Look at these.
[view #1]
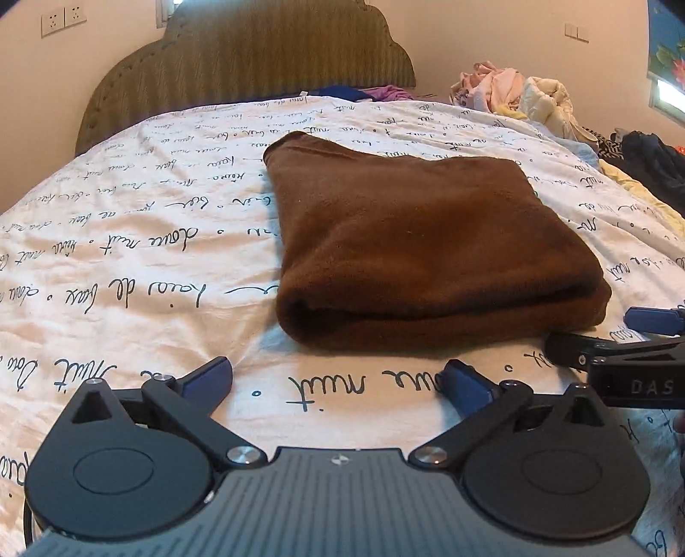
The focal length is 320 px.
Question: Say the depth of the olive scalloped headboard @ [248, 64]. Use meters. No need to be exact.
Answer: 1.04

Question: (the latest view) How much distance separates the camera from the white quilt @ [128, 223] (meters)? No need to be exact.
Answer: 0.25

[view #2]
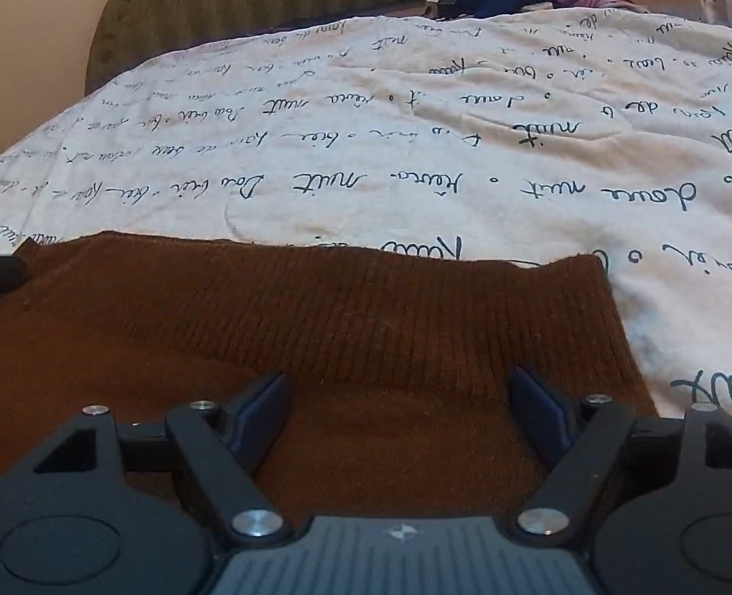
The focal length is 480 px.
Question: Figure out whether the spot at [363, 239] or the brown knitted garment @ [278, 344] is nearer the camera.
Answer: brown knitted garment @ [278, 344]

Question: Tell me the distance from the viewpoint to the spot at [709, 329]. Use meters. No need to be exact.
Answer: 0.13

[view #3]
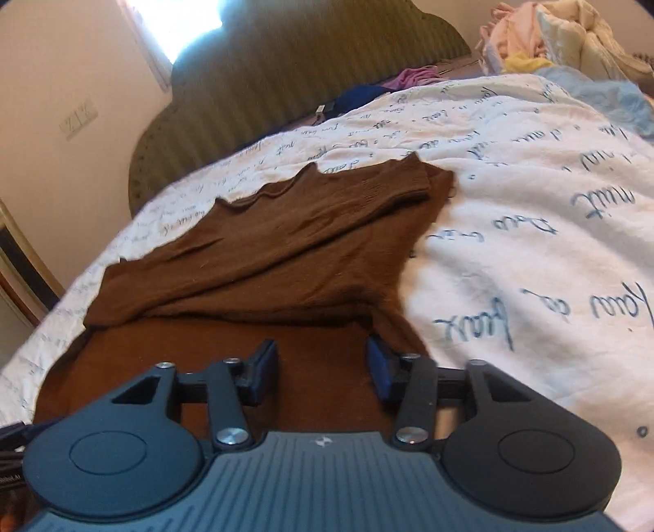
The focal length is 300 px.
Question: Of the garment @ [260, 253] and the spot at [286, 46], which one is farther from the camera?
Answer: spot at [286, 46]

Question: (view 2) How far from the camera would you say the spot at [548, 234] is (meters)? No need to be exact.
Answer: 0.19

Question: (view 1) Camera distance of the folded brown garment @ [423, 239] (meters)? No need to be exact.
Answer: 0.16

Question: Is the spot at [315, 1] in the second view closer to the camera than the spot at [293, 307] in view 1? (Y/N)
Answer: N

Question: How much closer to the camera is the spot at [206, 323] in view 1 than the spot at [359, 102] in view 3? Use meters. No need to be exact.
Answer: 0.71

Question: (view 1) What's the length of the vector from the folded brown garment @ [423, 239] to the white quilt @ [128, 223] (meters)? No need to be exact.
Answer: 0.25

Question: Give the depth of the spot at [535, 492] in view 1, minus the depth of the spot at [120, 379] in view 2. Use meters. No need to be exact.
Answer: -0.12

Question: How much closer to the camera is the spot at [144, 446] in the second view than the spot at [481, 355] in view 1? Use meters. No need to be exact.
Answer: 0.07

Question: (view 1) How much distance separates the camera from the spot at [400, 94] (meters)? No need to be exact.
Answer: 1.02

